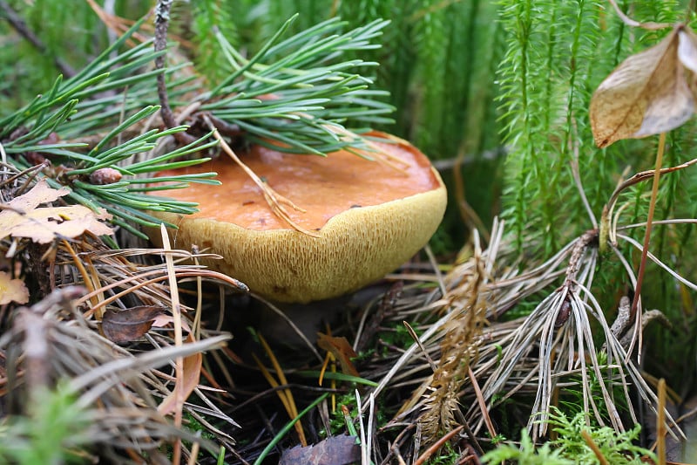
Q1. Which is at a greater distance from the camera, the mushroom or the small green plant at pixel 574,445?
A1. The mushroom

Q2. check: width of the green leafy shoot at pixel 302,90 < 3 centimetres?
A2. No

Q3. For the log: distance between the mushroom at pixel 334,208 and the dead leaf on ground at pixel 188,380? (Unit: centimeters)
A3. 7.0 centimetres

